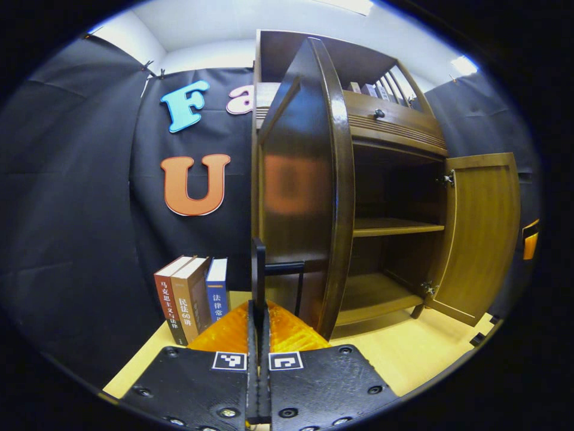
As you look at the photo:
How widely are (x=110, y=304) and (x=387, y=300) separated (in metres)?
0.999

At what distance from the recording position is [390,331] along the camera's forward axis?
0.426 meters

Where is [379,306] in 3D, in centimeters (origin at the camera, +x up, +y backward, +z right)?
(-30.3, -46.5, 28.9)

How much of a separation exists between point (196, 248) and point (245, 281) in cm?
27.8

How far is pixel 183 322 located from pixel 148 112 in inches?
39.58

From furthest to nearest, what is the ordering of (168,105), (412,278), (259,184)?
1. (168,105)
2. (412,278)
3. (259,184)

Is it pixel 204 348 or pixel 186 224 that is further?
pixel 186 224

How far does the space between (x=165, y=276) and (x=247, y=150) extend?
64.4 centimetres

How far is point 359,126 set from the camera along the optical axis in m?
0.344

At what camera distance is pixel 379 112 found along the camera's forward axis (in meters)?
0.330

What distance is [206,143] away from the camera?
0.721 metres

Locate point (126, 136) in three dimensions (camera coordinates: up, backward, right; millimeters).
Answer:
(405, -541, -678)

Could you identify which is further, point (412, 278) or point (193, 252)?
point (193, 252)

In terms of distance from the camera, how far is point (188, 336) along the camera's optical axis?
325 mm

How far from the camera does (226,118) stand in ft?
2.395

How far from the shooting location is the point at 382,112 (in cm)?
33.1

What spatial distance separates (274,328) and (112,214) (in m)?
0.781

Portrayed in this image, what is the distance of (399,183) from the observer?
63.7cm

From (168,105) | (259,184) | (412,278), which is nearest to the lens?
(259,184)

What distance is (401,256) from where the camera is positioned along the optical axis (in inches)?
24.53

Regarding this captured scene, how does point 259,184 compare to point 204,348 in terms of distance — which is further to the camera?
point 259,184

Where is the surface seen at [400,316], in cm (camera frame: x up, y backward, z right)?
(-39.7, -50.5, 42.2)

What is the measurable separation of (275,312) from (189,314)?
1.079 ft
